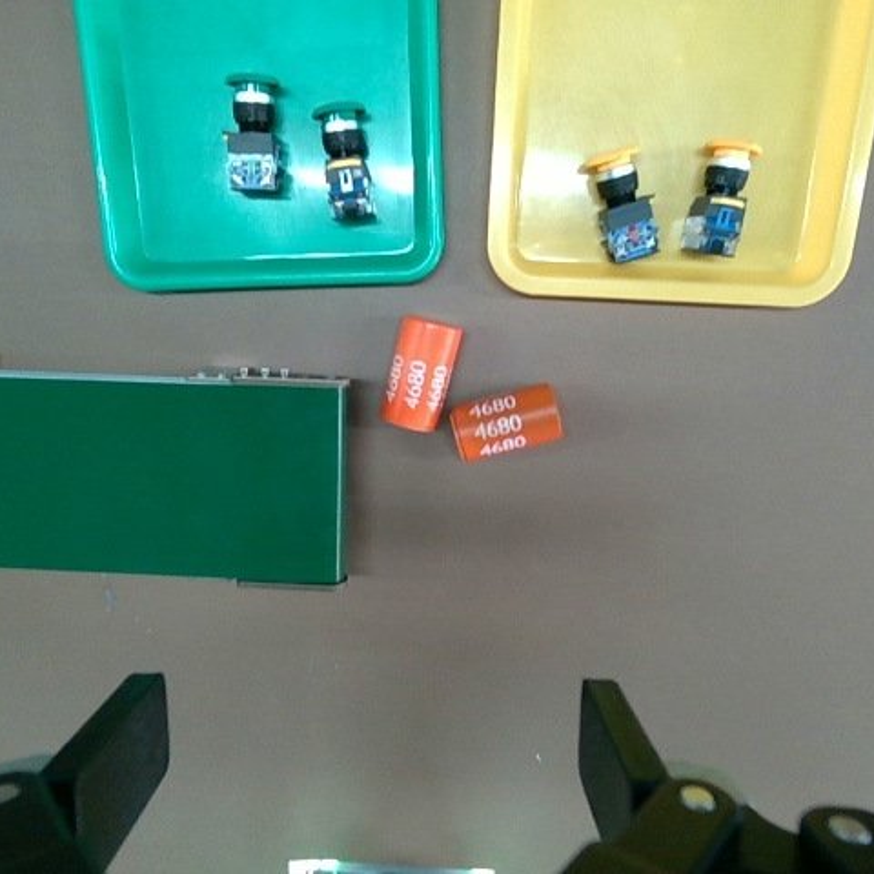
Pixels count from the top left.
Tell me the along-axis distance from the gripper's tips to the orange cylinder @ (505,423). Around 37.6 centimeters to go.
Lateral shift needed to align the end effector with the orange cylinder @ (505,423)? Around 7.4 centimeters right.
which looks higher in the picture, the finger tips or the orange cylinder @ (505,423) In the picture, the orange cylinder @ (505,423) appears higher than the finger tips.
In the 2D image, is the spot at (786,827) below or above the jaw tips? The spot at (786,827) appears below the jaw tips in the 2D image.
